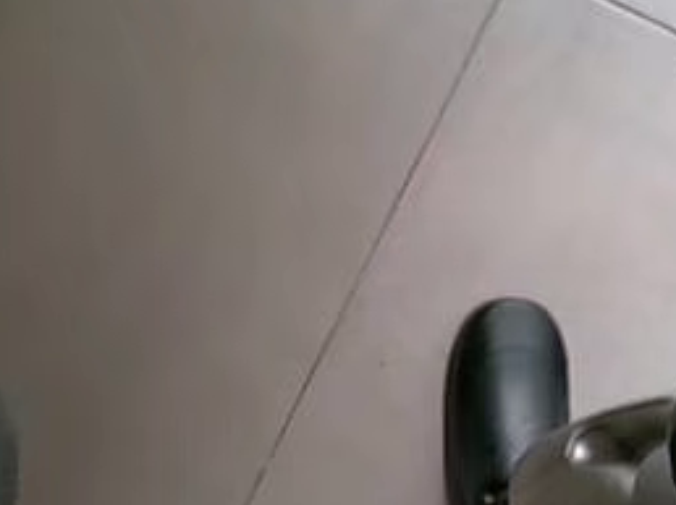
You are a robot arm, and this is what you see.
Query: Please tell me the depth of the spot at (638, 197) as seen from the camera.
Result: Around 27.3 inches
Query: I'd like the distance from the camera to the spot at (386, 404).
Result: Around 27.1 inches
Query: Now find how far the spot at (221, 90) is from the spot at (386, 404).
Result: Around 9.1 inches
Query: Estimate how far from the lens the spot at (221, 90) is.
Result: Around 27.6 inches
